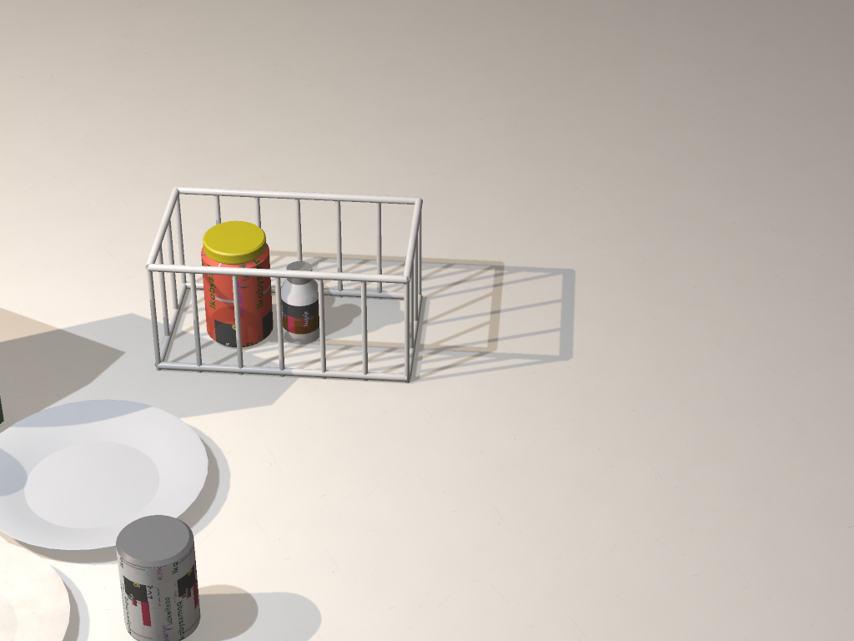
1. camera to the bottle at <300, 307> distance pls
2.29 m
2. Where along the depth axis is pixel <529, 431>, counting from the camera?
2.19 m
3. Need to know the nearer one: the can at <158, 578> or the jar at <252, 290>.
the can
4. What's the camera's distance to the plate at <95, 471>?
2.13 m
